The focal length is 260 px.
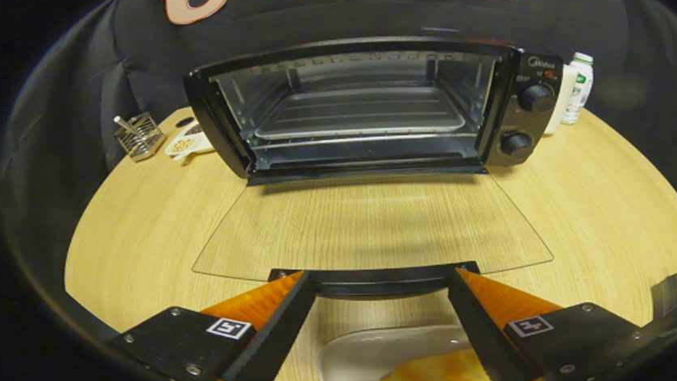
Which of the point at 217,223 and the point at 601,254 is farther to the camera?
the point at 217,223

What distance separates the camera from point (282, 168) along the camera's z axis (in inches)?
12.95

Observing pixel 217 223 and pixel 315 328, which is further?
pixel 217 223

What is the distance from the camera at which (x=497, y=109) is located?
0.22 meters

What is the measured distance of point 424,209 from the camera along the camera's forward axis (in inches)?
11.16

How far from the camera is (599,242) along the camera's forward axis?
0.600 feet

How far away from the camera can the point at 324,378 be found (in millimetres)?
156

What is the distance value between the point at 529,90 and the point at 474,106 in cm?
8.1

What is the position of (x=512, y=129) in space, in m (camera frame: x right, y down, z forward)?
(0.185, -0.077, 0.232)

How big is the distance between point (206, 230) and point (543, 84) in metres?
0.44

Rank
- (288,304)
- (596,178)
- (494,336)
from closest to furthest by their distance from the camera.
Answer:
(494,336) < (288,304) < (596,178)

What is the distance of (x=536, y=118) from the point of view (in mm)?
213

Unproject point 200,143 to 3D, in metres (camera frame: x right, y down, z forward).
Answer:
(-0.286, -0.105, 0.482)

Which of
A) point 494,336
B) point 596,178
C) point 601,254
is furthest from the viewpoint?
point 596,178

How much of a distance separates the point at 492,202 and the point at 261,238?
0.898ft

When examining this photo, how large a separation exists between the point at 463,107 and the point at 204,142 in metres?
0.48

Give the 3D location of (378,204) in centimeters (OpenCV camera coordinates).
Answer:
(4.6, 1.8, 30.3)

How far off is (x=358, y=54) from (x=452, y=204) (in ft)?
0.69

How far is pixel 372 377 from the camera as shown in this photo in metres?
0.15

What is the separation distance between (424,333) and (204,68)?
0.35 m

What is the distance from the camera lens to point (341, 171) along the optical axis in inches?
12.55

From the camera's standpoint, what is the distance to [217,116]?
0.27 m
